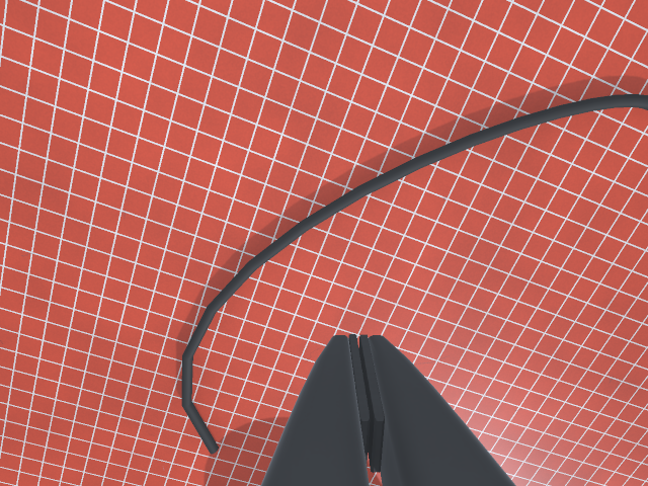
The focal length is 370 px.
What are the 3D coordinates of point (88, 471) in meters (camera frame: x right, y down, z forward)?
(-0.118, 0.114, 0.187)

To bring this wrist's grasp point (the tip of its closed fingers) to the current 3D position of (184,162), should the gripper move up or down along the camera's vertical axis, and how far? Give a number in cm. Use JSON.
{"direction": "up", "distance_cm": 5.9}

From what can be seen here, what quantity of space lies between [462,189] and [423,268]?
3.6 cm

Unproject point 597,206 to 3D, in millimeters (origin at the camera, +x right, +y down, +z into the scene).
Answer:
(111, -15, 152)

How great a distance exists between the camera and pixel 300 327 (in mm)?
165

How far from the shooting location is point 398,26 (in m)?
0.130

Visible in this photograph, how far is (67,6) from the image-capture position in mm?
125

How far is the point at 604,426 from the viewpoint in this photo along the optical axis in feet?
0.613

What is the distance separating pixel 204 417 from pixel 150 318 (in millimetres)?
57

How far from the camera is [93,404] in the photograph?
0.174m

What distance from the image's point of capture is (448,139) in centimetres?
14.2

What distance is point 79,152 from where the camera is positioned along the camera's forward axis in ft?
0.458

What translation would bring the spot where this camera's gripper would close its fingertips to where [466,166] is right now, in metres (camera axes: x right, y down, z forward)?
(0.047, -0.058, 0.053)

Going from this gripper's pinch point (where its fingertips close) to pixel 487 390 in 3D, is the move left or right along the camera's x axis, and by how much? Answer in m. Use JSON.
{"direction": "right", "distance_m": 0.070}

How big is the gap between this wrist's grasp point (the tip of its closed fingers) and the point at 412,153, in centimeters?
8.4

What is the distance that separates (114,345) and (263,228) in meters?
0.087

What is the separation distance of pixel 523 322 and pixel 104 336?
0.610 feet

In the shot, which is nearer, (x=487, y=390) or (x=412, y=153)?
(x=412, y=153)

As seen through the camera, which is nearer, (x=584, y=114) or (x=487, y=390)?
(x=584, y=114)

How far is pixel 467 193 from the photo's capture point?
14.9 cm

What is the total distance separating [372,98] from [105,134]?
0.099m

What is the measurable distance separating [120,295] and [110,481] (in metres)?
0.106

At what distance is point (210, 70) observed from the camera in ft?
0.434

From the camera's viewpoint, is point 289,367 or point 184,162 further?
point 289,367

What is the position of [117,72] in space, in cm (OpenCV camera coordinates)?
(-7.3, -6.0, 13.2)
